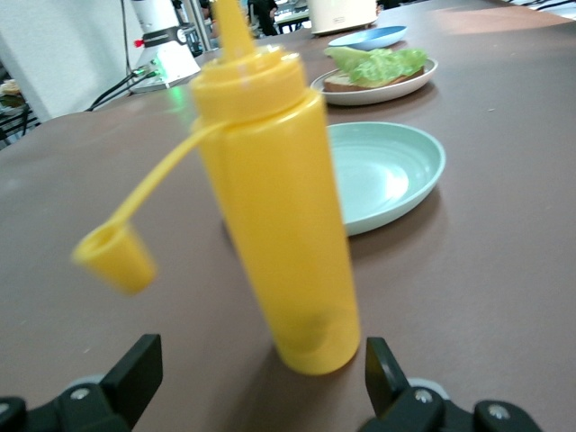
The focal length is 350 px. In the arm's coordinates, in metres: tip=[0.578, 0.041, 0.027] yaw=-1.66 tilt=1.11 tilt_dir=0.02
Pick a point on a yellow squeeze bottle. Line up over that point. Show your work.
Yellow squeeze bottle: at (274, 225)
Going straight down, the gripper lands at: (284, 382)
Offset right in the image ≈ 0.021 m (measured in the arm's xy plane; from this camera angle, the point appears left of the landing spot)
Offset up in the image ≈ -0.001 m
Image right, in the arm's axes = (cos(yaw), sin(yaw)) = (cos(-1.66), sin(-1.66)) = (-0.089, -0.996)
Image up, in the arm's axes = (-sin(yaw), cos(yaw)) = (0.996, -0.089)
Move = offset right × image right + offset up × image up = 0.021 × (-0.089, -0.996) + (-0.001) × (0.996, -0.089) = (-0.003, -0.021) m
Target = tip + move = (0.578, 0.041) + (-0.003, -0.021) = (0.575, 0.020) m
Length of the move = √((-0.003)² + (-0.021)²) = 0.021 m
Lined up already (within 0.02 m)? 0.021 ≥ 0.02, so no
